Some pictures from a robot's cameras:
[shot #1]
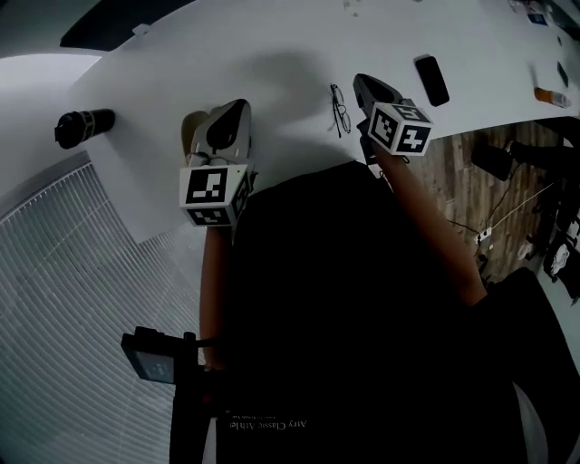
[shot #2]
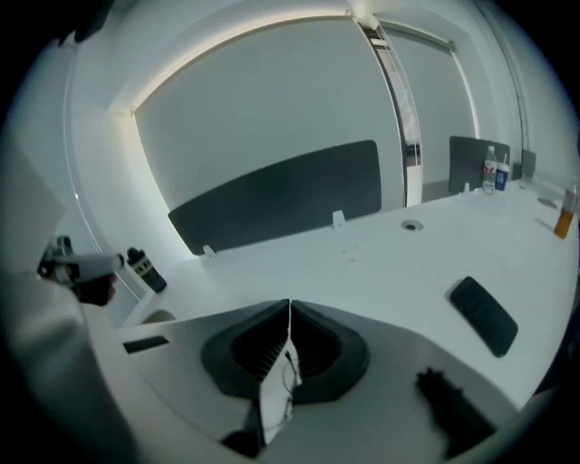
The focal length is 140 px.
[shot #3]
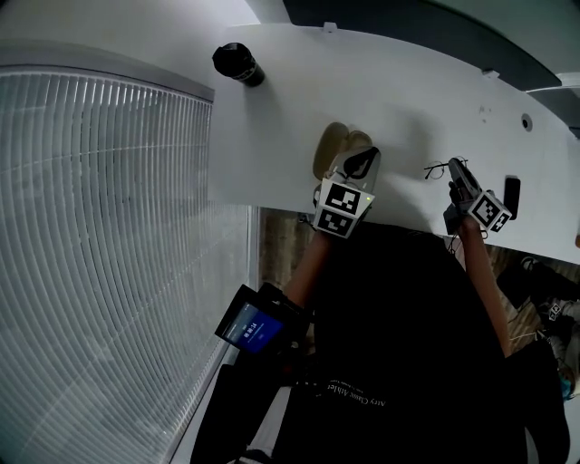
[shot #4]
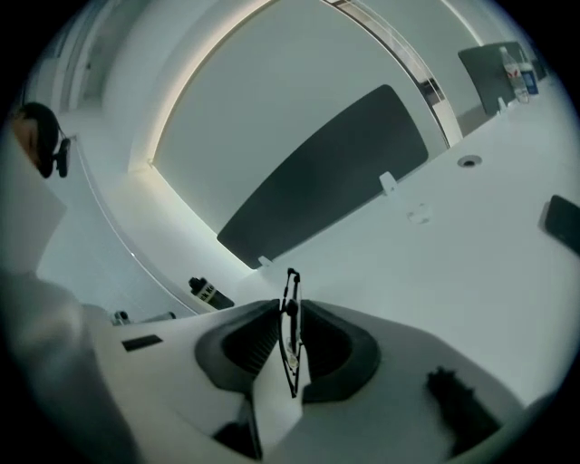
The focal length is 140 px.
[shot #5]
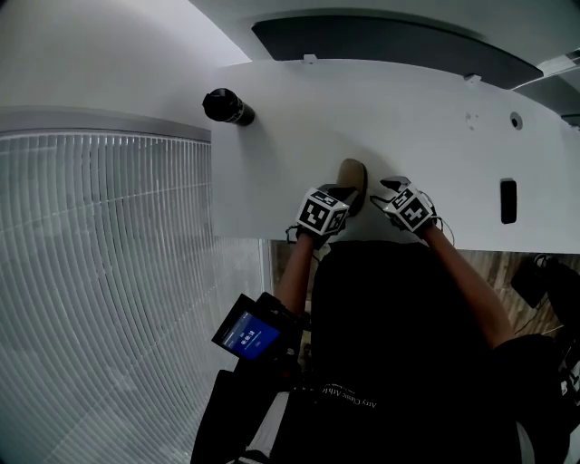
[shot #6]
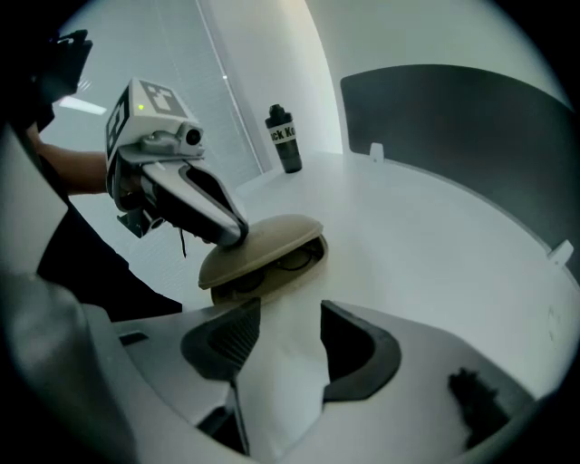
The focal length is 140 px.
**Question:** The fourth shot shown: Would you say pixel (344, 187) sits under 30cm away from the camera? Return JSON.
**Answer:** {"value": false}

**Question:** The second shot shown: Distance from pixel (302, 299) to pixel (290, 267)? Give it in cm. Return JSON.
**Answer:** {"value_cm": 10.6}

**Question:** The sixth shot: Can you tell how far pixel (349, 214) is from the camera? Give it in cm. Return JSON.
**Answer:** {"value_cm": 23.4}

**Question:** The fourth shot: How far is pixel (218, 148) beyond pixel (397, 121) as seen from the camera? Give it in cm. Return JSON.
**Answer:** {"value_cm": 28.9}

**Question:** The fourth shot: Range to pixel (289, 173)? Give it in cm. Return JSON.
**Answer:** {"value_cm": 37.0}

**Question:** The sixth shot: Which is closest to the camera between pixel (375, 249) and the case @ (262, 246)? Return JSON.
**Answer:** {"value": "case @ (262, 246)"}

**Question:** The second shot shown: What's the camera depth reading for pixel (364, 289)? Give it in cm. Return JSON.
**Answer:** {"value_cm": 23.7}

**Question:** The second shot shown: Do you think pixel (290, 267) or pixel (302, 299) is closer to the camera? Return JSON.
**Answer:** {"value": "pixel (302, 299)"}

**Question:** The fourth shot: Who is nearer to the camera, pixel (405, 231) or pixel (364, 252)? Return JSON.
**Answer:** {"value": "pixel (405, 231)"}

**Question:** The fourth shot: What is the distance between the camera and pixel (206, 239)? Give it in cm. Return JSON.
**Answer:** {"value_cm": 74.8}

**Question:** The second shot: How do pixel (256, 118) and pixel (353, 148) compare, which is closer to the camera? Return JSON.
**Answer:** {"value": "pixel (353, 148)"}

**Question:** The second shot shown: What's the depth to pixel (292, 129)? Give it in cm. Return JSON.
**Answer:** {"value_cm": 46.7}

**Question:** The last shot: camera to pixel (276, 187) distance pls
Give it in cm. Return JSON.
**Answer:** {"value_cm": 40.0}

